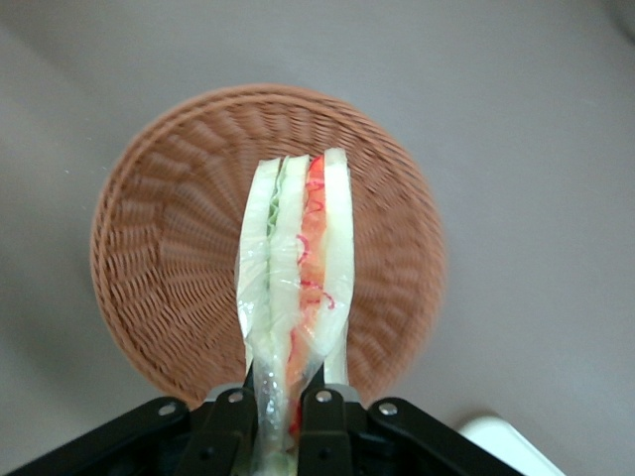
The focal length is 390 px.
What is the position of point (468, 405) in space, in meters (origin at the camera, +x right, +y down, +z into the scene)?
(0.154, 0.168, 0.396)

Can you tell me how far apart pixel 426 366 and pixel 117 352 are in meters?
0.314

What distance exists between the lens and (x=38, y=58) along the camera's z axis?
344 millimetres

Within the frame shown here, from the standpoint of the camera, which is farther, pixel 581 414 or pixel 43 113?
pixel 581 414

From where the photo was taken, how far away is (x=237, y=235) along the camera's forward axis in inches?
13.98

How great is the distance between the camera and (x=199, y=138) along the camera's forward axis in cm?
32.1

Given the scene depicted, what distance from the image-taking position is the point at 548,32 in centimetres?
33.5

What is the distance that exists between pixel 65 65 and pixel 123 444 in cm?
37.3

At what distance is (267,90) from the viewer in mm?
292

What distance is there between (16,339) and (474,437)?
48.1cm

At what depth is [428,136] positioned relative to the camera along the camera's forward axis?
0.351 metres

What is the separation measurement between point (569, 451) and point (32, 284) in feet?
1.894

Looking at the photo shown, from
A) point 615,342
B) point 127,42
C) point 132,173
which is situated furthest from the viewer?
point 615,342

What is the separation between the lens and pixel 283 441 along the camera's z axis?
0.116 meters

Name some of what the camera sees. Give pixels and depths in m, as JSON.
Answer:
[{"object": "sandwich", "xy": [297, 267], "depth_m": 0.147}, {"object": "basket", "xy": [168, 249], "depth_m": 0.358}]

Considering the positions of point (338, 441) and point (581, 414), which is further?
point (581, 414)

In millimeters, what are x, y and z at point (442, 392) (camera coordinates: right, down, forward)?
(125, 153, 394)

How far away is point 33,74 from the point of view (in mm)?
346
